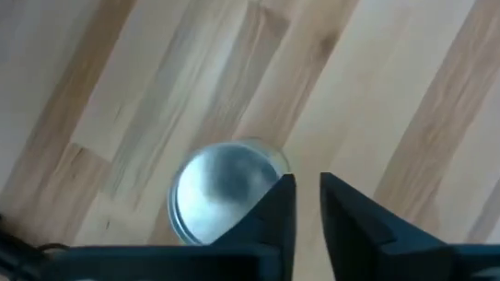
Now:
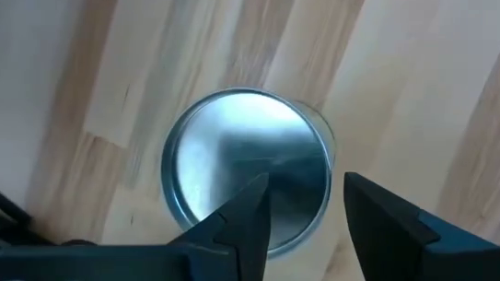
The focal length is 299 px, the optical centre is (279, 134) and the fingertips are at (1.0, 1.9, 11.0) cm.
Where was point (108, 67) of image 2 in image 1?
[103, 89]
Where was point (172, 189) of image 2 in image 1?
[173, 205]
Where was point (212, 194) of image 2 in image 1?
[204, 212]
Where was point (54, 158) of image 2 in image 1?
[36, 164]
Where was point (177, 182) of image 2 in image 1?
[176, 201]
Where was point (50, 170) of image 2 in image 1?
[29, 174]
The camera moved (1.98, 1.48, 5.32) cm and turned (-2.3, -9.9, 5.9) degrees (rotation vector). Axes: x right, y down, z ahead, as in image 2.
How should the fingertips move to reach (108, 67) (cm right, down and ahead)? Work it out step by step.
Same point in image 1: (103, 89)
Lens distortion: small
With the camera's turn undone = (103, 89) rotated by (2.3, 9.9, -5.9) degrees = (162, 95)
Shift in x = 162 − 108 = 54 px
Pixels from centre = 162 − 279 = -117 px
Depth = (focal length × move right − pixels from centre × move ahead) ÷ shift = (299 × 1.98 − (-117) × 5.32) ÷ 54 = (592.02 − (-622.44)) ÷ 54 = 1214.46 ÷ 54 = 22.5 cm
Right of the camera = (x − centre x) × depth ÷ focal length = (108 − 279) × 22.5 ÷ 299 = -12.9 cm
Down from the camera = (y − centre y) × depth ÷ focal length = (67 − 134) × 22.5 ÷ 299 = -5.0 cm
From the fingertips = (right, down, depth) − fingertips = (-12.9, -5.0, 22.5) − (1.0, 1.9, 11.0) = (-13.9, -6.9, 11.5) cm
Between the fingers? no
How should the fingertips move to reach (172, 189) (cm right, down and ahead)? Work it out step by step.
Same point in image 1: (173, 205)
Lens distortion: small
With the camera's turn undone = (173, 205) rotated by (2.3, 9.9, -5.9) degrees = (236, 197)
Shift in x = 236 − 172 = 64 px
Pixels from centre = 236 − 279 = -43 px
Depth = (focal length × move right − pixels from centre × move ahead) ÷ shift = (299 × 1.98 − (-43) × 5.32) ÷ 64 = (592.02 − (-228.76)) ÷ 64 = 820.78 ÷ 64 = 12.8 cm
Right of the camera = (x − centre x) × depth ÷ focal length = (172 − 279) × 12.8 ÷ 299 = -4.6 cm
Down from the camera = (y − centre y) × depth ÷ focal length = (189 − 134) × 12.8 ÷ 299 = 2.4 cm
From the fingertips = (right, down, depth) − fingertips = (-4.6, 2.4, 12.8) − (1.0, 1.9, 11.0) = (-5.6, 0.5, 1.8) cm
Between the fingers? no
